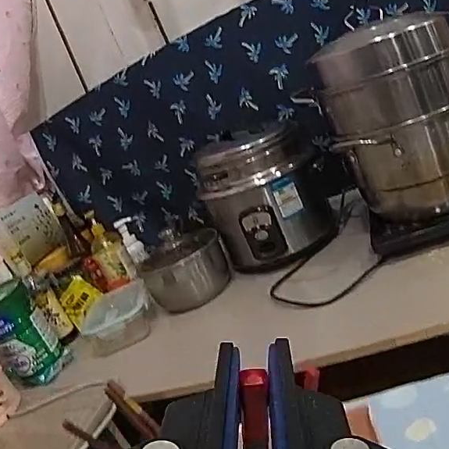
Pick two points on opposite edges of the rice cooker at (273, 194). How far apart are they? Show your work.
Actual size ≈ 22.3 cm
Edge pixels: (211, 219), (316, 177)
Apparent size = √((316 - 211)² + (219 - 177)²) = 113 px
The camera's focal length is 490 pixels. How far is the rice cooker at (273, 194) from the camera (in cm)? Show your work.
Depth = focal length × actual size / apparent size = 490 × 22.3 / 113 = 96.7 cm
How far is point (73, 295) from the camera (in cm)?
108.2
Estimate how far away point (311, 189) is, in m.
0.949
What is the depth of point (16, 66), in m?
1.169
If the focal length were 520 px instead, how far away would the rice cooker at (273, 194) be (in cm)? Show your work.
Depth = focal length × actual size / apparent size = 520 × 22.3 / 113 = 102.6 cm
